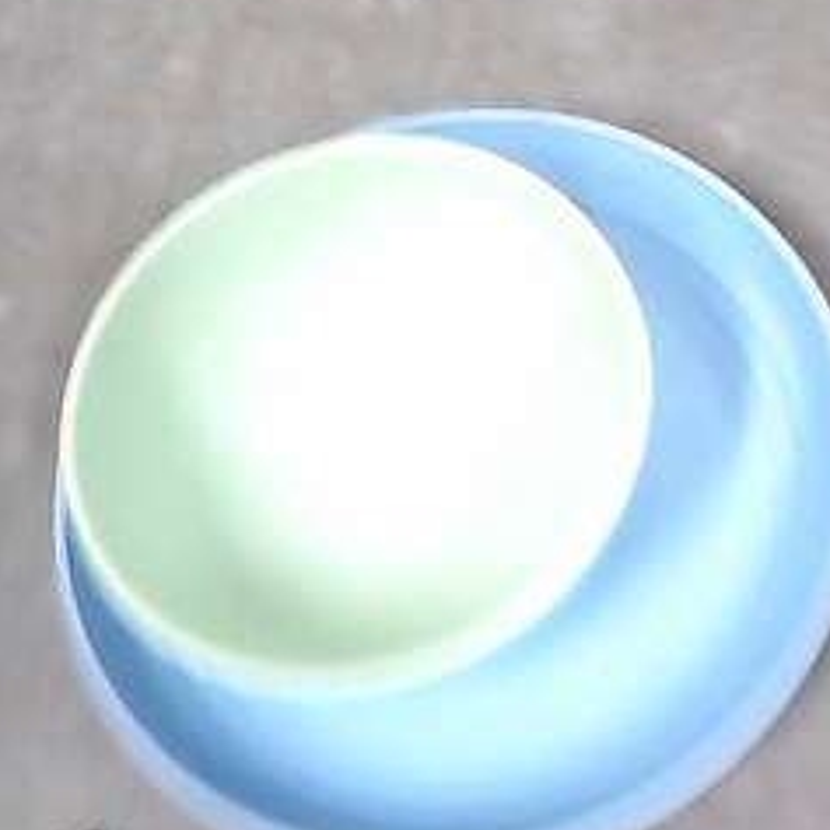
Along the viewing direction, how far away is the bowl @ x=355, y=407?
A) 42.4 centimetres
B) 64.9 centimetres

A

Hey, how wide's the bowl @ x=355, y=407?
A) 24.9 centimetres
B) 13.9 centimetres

B

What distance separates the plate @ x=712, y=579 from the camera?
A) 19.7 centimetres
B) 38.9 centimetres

B

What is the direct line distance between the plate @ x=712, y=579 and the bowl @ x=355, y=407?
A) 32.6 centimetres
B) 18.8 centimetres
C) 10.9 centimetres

C

